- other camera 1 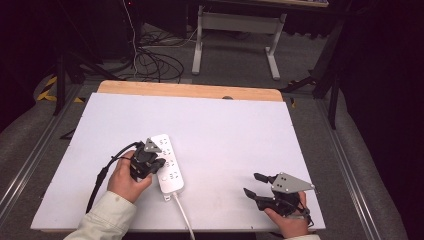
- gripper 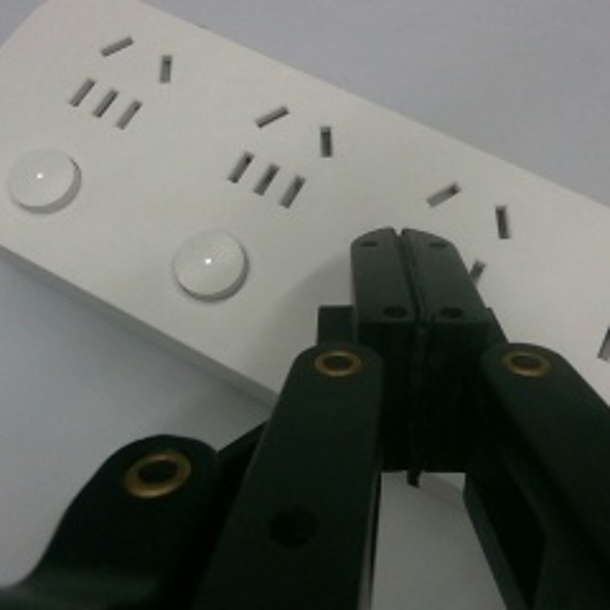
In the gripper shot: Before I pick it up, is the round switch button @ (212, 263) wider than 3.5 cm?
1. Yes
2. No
2
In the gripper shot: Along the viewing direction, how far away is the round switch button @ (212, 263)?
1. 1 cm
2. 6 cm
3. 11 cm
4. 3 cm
3
